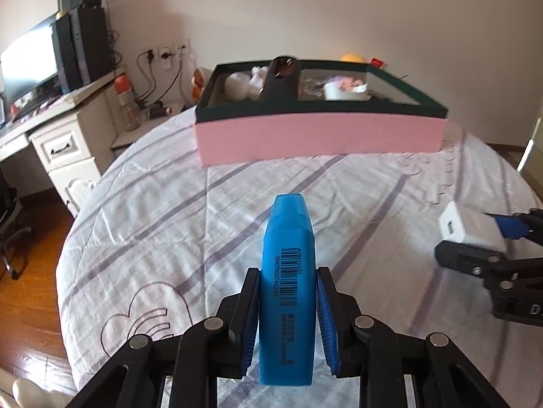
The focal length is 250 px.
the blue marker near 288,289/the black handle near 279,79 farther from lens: black handle
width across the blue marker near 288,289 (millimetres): 24
